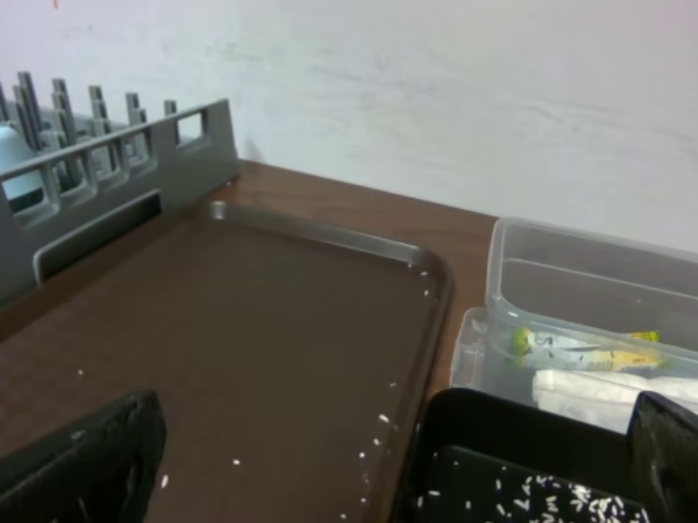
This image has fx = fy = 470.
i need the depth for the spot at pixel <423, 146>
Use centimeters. It's roughly 57.7 centimeters from the lens.
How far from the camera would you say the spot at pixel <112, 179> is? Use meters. I'd say 0.442 meters.
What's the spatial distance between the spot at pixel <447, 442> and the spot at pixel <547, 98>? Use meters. Around 0.397 meters, point to point.
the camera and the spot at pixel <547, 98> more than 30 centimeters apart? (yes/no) Yes.
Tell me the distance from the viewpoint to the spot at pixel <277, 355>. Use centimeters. Roughly 35.0 centimeters from the viewpoint.
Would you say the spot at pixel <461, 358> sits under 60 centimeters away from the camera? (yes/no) Yes.
